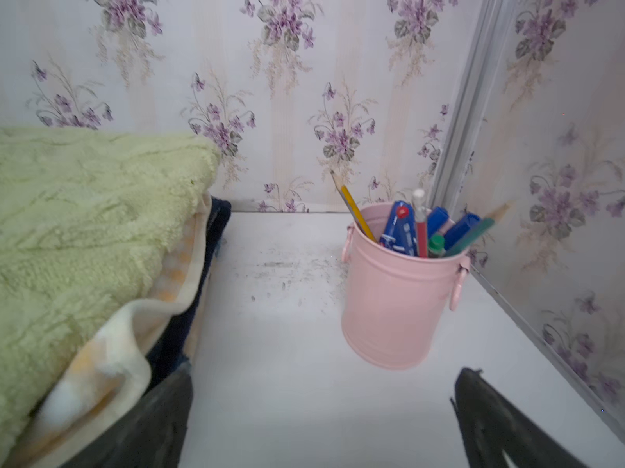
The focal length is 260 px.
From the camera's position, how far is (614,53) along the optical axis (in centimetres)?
26.1

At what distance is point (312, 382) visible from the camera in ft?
0.760

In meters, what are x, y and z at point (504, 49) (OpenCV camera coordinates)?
(0.297, -0.266, 0.398)

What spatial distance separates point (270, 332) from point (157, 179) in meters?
0.170

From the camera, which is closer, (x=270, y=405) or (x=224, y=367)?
(x=270, y=405)

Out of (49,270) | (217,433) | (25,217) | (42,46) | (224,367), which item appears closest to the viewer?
(49,270)

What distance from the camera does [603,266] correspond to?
0.265 meters

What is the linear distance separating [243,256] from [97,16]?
0.396m

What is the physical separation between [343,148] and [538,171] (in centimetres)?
30.1

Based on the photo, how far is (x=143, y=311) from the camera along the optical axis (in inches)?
5.71

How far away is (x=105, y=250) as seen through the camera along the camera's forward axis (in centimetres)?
15.9

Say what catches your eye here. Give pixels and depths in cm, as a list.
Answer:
- bucket (395, 299): 20.3 cm

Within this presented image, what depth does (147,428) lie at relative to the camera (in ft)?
0.239

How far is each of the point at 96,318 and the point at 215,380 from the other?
12.4 cm

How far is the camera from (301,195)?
1.798ft

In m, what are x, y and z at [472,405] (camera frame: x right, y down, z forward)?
(0.051, 0.051, 0.083)

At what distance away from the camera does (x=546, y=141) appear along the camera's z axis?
1.074ft

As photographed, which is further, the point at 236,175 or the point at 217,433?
the point at 236,175
